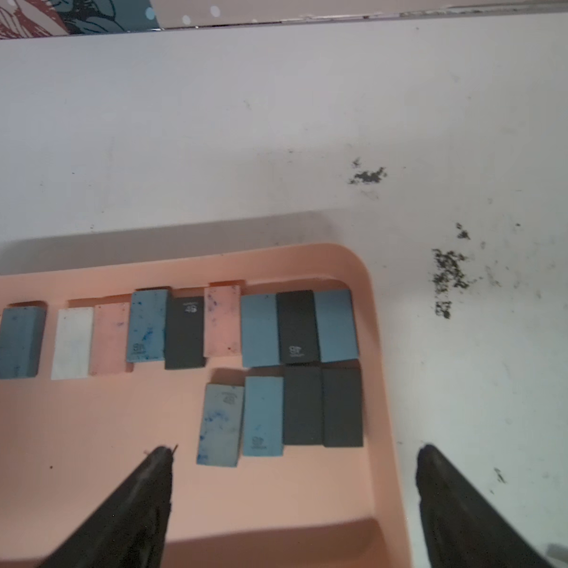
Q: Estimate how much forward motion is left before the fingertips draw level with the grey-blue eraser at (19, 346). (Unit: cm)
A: 10.7 centimeters
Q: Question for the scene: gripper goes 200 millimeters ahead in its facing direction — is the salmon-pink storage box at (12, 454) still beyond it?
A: no
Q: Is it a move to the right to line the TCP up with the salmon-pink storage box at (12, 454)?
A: no
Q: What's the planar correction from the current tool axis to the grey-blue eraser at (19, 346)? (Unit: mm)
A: 185 millimeters left, then 43 millimeters down
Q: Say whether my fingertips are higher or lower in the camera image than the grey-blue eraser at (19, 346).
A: lower
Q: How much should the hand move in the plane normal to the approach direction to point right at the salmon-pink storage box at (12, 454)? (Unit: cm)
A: 18.5 centimeters left, then 9.8 centimeters down
